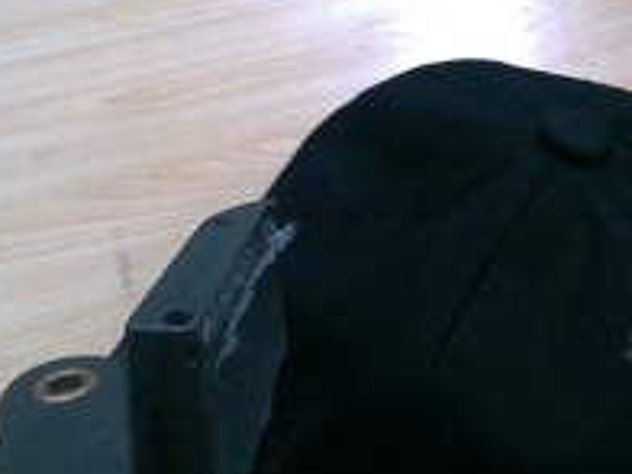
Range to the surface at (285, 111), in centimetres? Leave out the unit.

32.4

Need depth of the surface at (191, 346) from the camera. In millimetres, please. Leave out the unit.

69

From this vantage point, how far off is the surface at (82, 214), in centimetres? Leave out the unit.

28.5

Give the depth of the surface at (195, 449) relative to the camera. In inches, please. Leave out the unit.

2.8

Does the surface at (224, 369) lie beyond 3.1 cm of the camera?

Yes.

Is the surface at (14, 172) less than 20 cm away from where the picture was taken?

No.

